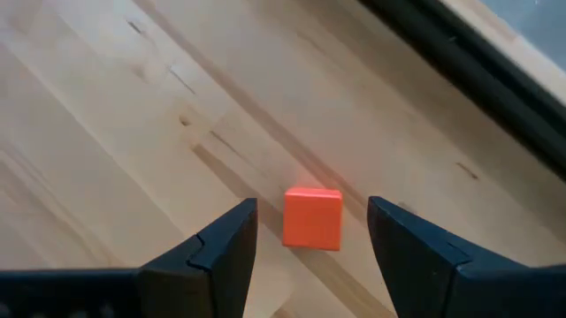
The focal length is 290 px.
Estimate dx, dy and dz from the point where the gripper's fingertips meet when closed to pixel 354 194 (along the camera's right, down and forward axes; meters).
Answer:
(0.030, 0.003, 0.070)

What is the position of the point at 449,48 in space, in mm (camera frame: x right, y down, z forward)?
(90, -63, 161)

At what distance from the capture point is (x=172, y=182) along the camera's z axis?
0.638 feet

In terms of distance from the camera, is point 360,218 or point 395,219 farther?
point 360,218

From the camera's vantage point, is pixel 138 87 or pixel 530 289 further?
pixel 138 87

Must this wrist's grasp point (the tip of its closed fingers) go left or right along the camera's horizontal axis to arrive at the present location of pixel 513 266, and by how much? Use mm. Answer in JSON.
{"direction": "right", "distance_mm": 35}

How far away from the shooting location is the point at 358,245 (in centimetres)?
17.9

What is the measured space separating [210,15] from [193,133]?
0.08m

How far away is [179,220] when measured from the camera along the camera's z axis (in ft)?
0.64

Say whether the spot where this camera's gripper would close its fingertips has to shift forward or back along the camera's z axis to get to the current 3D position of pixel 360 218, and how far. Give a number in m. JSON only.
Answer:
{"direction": "forward", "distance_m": 0.070}

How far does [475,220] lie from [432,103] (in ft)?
0.24

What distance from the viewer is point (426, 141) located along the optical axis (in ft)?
0.57

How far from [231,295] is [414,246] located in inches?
1.92

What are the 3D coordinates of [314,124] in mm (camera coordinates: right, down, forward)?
(16, -23, 182)

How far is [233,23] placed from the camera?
187 millimetres

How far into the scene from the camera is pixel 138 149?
0.20 metres

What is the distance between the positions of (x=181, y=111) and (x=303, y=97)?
0.08 metres

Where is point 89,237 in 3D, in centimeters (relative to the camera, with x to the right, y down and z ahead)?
(-14.2, 5.5, 20.3)

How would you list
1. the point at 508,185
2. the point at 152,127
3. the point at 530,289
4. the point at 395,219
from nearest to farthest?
1. the point at 530,289
2. the point at 395,219
3. the point at 508,185
4. the point at 152,127

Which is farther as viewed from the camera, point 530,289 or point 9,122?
point 9,122

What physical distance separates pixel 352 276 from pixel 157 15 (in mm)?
215

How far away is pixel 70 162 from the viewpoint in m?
0.20

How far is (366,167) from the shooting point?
7.01 inches

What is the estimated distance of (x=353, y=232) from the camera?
0.18 m

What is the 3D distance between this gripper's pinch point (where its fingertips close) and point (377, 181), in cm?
8.1

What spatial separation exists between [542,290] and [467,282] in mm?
15

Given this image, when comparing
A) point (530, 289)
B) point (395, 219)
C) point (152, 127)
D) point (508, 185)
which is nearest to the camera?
point (530, 289)
